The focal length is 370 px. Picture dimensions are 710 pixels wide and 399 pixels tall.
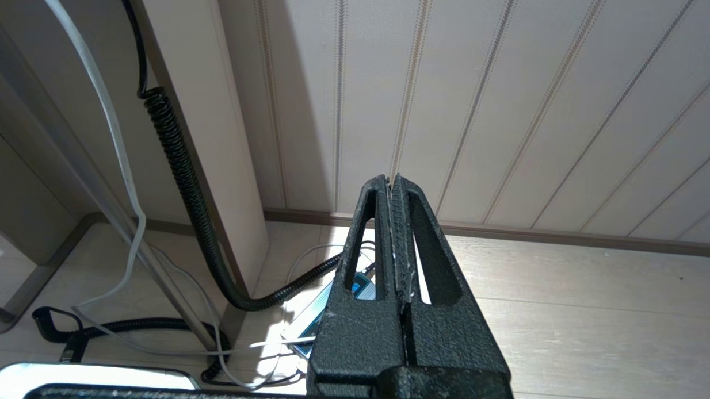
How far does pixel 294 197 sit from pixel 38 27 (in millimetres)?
538

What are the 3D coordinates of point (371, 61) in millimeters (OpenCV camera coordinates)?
(27, -225, 603)

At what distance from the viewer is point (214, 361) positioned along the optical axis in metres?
0.698

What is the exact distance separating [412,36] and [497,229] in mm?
520

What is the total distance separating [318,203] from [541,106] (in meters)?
0.521

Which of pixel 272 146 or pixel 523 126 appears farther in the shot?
pixel 272 146

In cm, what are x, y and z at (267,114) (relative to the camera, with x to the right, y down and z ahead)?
(-16.6, -16.2, 70.7)

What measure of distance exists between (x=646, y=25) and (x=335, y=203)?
0.647 metres

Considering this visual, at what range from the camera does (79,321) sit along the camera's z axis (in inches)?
29.14

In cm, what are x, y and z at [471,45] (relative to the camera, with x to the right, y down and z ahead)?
(17.6, -23.3, 56.1)

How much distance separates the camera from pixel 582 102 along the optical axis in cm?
60.3

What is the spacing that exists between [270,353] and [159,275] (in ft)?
0.962

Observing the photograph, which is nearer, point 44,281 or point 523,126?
point 523,126

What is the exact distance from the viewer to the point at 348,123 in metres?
0.706

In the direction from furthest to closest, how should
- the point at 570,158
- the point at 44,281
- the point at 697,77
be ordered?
the point at 44,281 → the point at 570,158 → the point at 697,77

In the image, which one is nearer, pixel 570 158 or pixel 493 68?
pixel 493 68

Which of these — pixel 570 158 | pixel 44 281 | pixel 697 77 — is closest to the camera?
pixel 697 77

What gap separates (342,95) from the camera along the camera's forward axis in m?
0.659

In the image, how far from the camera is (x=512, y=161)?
2.368 ft

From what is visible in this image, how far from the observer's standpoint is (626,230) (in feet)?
2.720

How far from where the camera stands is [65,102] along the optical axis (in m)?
0.649

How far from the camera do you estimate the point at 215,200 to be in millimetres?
538

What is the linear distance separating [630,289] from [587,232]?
0.487 feet
